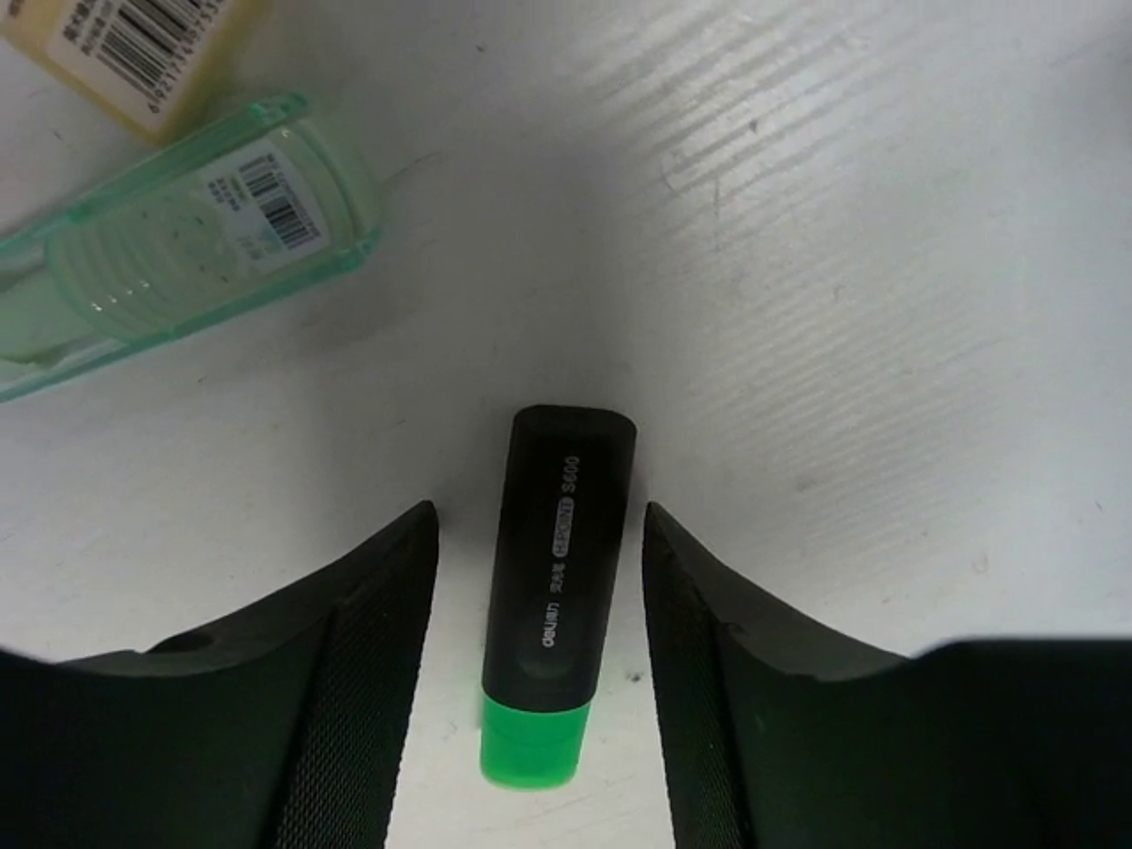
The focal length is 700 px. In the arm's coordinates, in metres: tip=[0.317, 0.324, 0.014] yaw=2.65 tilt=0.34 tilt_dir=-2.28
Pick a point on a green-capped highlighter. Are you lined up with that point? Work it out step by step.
Green-capped highlighter: at (572, 451)
Where the gripper would land: (537, 512)
Gap right in the picture ≈ 0.006 m
Gap up in the picture ≈ 0.020 m
Picture right, in the arm's axes = (cos(yaw), sin(yaw)) = (cos(2.65), sin(2.65)) = (-0.882, 0.472)
Picture up, in the arm's axes = (-sin(yaw), cos(yaw)) = (-0.472, -0.882)
Move = gap right × picture right + gap up × picture up = 0.006 × (-0.882, 0.472) + 0.020 × (-0.472, -0.882) = (-0.015, -0.015) m
New position = tip + move = (0.317, 0.324) + (-0.015, -0.015) = (0.302, 0.309) m
Distance to move = √((-0.015)² + (-0.015)²) = 0.021 m
Lined up (within 0.02 m)? 0.021 ≥ 0.02, so no
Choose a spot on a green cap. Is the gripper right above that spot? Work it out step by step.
Green cap: at (527, 750)
Where the gripper would land: (537, 512)
Gap right in the picture ≈ -0.005 m
Gap up in the picture ≈ -0.061 m
Picture right, in the arm's axes = (cos(yaw), sin(yaw)) = (cos(2.65), sin(2.65)) = (-0.882, 0.472)
Picture up, in the arm's axes = (-sin(yaw), cos(yaw)) = (-0.472, -0.882)
Move = gap right × picture right + gap up × picture up = -0.005 × (-0.882, 0.472) + (-0.061) × (-0.472, -0.882) = (0.033, 0.051) m
New position = tip + move = (0.317, 0.324) + (0.033, 0.051) = (0.350, 0.375) m
Distance to move = √(0.033² + 0.051²) = 0.061 m
Lined up (within 0.02 m)? 0.061 ≥ 0.02, so no
